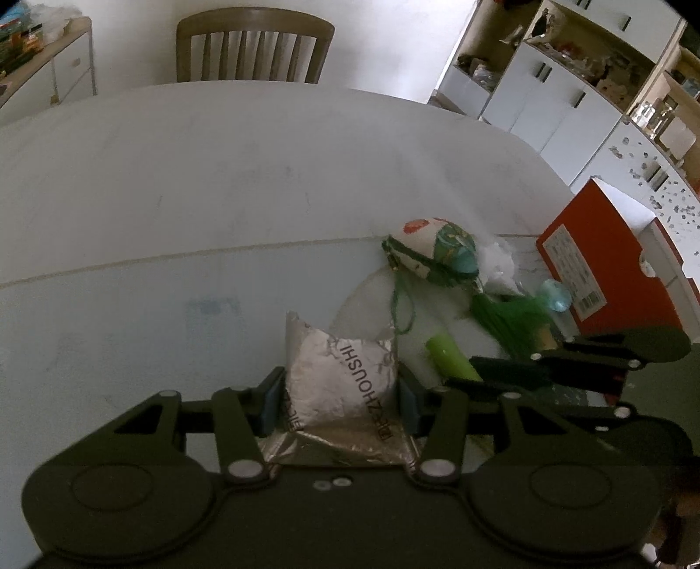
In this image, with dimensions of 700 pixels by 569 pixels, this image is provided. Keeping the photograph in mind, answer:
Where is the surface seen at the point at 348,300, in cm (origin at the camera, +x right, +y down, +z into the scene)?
(0.2, 0.1, 21.6)

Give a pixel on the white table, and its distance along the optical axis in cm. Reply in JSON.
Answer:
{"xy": [175, 197], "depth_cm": 22.4}

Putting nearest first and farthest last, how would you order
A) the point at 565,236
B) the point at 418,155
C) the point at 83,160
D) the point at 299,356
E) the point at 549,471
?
the point at 549,471
the point at 299,356
the point at 83,160
the point at 565,236
the point at 418,155

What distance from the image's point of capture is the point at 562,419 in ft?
0.236

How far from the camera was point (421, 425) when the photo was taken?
0.335 ft

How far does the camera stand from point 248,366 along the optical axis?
0.175 meters

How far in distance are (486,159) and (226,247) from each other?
1.254ft

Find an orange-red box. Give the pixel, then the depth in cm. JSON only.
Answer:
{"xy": [613, 267], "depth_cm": 23.0}

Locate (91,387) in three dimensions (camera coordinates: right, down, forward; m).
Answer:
(-0.144, 0.050, 0.139)

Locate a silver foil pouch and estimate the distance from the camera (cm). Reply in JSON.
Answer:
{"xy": [346, 385], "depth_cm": 13.4}

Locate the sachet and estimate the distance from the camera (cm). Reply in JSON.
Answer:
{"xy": [433, 252], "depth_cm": 20.3}

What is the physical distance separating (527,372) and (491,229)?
187 millimetres

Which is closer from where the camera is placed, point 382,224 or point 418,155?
point 382,224

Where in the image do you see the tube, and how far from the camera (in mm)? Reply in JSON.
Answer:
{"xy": [451, 355], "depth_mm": 189}

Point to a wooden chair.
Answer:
(255, 19)

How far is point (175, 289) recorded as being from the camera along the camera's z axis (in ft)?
0.611

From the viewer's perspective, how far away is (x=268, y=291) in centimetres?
20.4

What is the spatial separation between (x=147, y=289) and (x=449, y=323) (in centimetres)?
20.9

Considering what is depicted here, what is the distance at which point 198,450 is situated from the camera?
143mm

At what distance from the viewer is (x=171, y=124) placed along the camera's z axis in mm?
273

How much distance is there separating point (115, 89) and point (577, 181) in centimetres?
241.1

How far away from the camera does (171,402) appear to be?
8.7cm

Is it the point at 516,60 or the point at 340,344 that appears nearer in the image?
the point at 340,344
